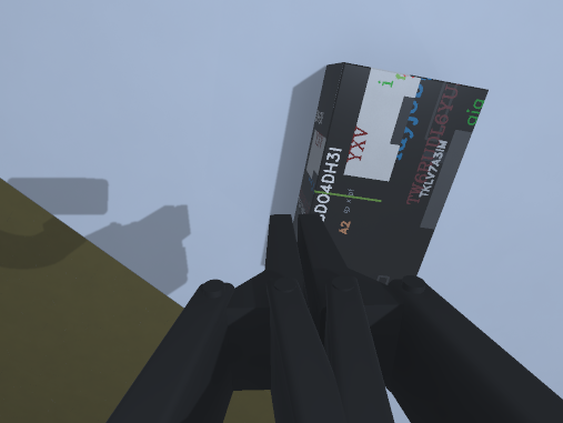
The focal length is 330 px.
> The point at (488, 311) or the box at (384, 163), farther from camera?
The point at (488, 311) sits farther back.
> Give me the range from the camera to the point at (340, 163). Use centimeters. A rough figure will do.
Around 20 cm.
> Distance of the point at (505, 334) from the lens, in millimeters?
333 mm, roughly.
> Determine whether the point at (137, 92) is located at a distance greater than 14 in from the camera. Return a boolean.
false
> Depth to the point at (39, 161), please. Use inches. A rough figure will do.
The point at (39, 161) sits about 9 in away.
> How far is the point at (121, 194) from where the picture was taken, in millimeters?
About 245 mm.
